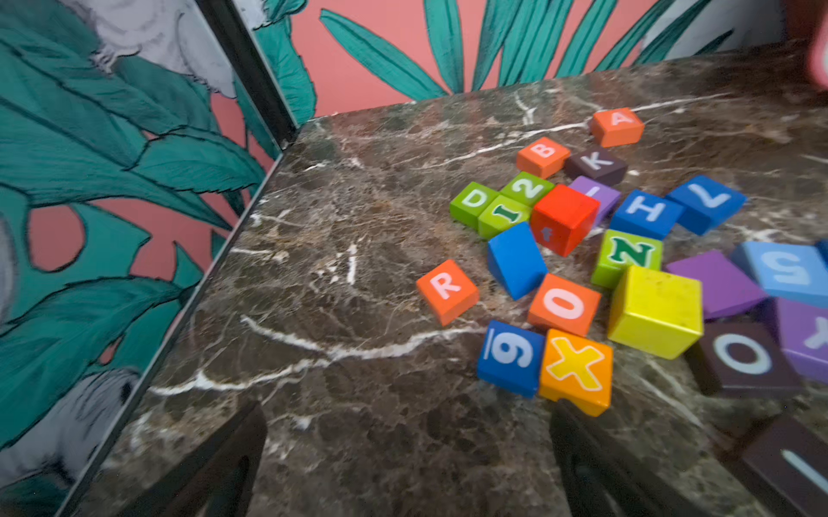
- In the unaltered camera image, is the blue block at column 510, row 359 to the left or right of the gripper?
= right
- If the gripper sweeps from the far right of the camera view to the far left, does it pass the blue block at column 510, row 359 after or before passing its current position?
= before
